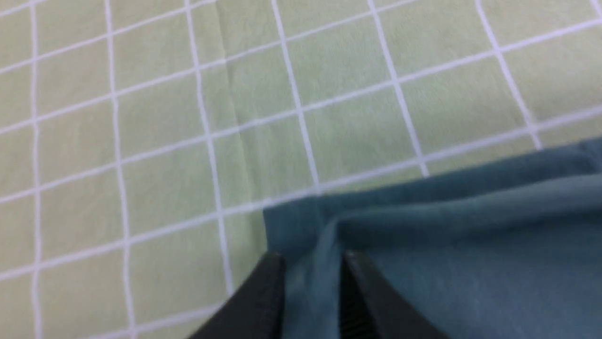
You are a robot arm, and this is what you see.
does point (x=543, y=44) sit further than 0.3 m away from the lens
No.

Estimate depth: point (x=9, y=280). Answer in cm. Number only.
21

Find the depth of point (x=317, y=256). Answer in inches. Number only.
7

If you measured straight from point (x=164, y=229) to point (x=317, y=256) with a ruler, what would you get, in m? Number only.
0.08

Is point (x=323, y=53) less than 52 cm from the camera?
Yes.

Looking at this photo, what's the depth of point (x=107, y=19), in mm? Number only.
248

